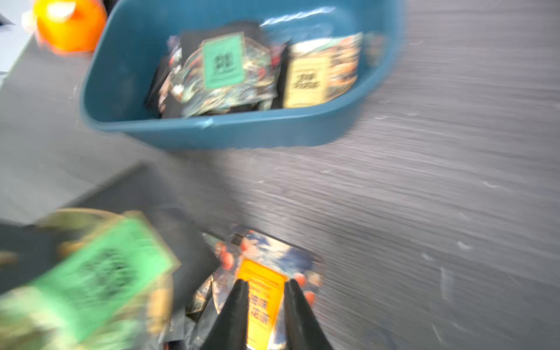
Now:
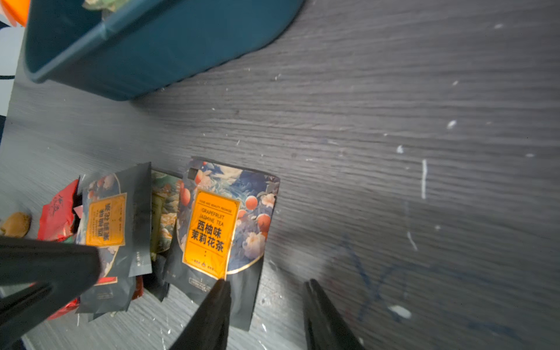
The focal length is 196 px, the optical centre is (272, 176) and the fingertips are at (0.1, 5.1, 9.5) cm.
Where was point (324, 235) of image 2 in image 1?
[364, 319]
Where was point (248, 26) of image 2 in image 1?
[313, 136]
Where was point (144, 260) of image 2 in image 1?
[177, 324]
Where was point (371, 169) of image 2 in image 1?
[404, 268]
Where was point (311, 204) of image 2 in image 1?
[353, 289]
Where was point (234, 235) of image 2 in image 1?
[280, 309]
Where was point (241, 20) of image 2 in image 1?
[311, 133]
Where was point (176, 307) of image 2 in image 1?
out of view
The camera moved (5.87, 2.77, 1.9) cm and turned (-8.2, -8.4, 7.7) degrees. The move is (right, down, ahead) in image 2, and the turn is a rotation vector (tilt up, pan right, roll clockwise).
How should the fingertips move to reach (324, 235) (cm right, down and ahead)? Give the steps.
In image 1: (364, 319)
Lens distortion: small
Without the rotation = (364, 319) rotated by (8.2, 8.4, -7.7) degrees = (409, 275)
Parallax in x = 409 - 324 = 85 px
Pixels from centre = 409 - 272 = 137 px
Depth = (focal length * move right - pixels from centre * move ahead) / parallax = (196 * 5.87 - 137 * 1.9) / 85 = (1150.52 - 260.3) / 85 = 890.22 / 85 = 10.5 cm
Right of the camera ≈ 2.8 cm
Down from the camera ≈ 3.0 cm
Offset = (right, down, depth) - fingertips = (2.8, 3.0, 10.5) - (0.1, 5.1, 9.5) = (2.7, -2.1, 1.0) cm
If I closed now, would that point be between the fingertips? no
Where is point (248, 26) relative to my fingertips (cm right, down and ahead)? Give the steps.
In image 1: (313, 136)
Lens distortion: small
Without the rotation = (313, 136) rotated by (8.2, 8.4, -7.7) degrees = (338, 96)
Parallax in x = 338 - 248 = 90 px
Pixels from centre = 338 - 272 = 66 px
Depth = (focal length * move right - pixels from centre * move ahead) / parallax = (196 * 5.87 - 66 * 1.9) / 90 = (1150.52 - 125.4) / 90 = 1025.12 / 90 = 11.4 cm
Right of the camera ≈ -1.3 cm
Down from the camera ≈ -8.1 cm
Offset = (right, down, depth) - fingertips = (-1.3, -8.1, 11.4) - (0.1, 5.1, 9.5) = (-1.4, -13.2, 1.9) cm
If I closed now, would that point be between the fingertips? no
